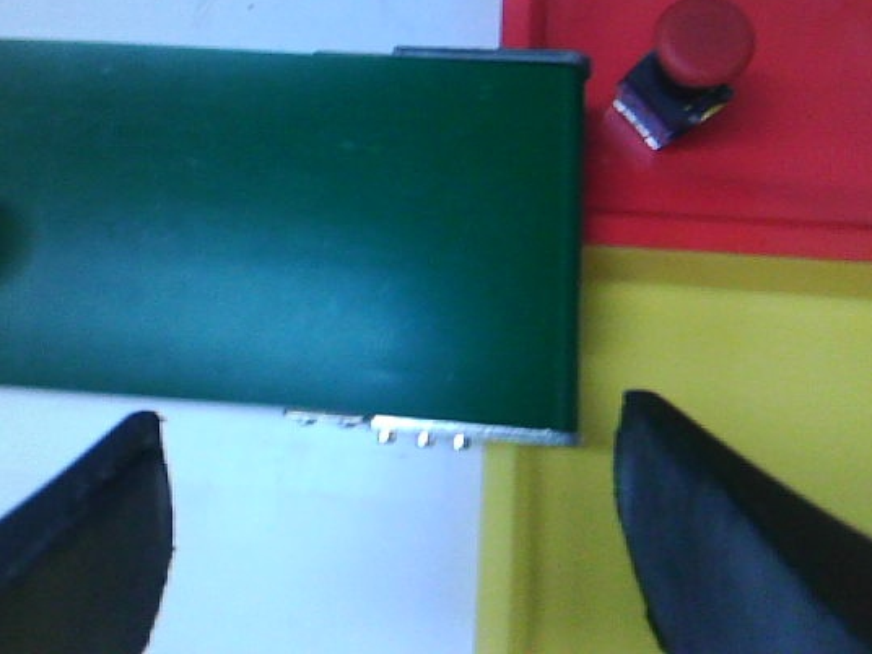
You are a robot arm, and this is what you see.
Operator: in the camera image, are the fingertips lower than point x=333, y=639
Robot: no
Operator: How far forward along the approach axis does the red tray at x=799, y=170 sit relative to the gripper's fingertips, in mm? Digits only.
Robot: 259
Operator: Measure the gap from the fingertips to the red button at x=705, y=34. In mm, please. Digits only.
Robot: 255
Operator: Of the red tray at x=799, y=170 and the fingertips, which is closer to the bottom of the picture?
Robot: the fingertips
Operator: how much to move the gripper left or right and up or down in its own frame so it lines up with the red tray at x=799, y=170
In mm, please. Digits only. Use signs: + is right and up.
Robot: [191, -26]
